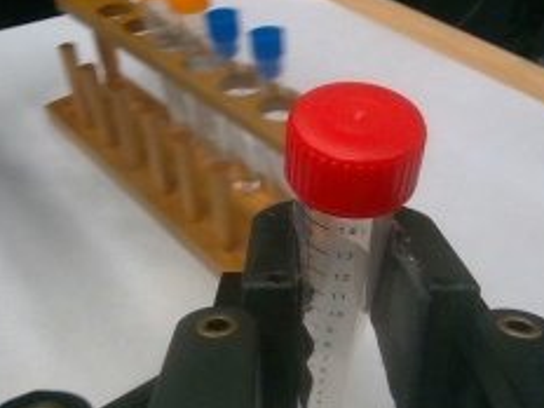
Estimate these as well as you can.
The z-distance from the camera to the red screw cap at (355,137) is 5.9 cm.
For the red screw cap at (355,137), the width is 1.6 cm.
